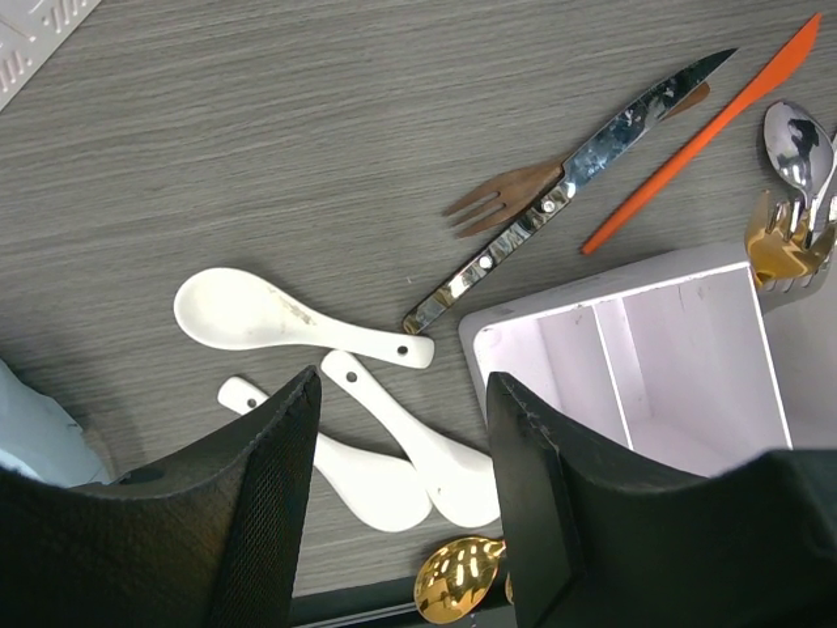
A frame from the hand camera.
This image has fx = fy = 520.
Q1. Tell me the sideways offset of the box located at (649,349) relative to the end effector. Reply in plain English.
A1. For the fingers to line up with the box located at (649,349), the hand should shift 5 inches right.

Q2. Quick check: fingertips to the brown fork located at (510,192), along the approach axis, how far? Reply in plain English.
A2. Ignoring sideways offset, the brown fork located at (510,192) is ahead of the fingertips along the approach axis by 6 inches.

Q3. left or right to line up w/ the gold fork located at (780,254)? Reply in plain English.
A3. Measured against the claw, the gold fork located at (780,254) lies right.

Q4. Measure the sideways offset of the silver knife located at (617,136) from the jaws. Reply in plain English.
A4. The lateral offset of the silver knife from the gripper fingertips is 4 inches right.

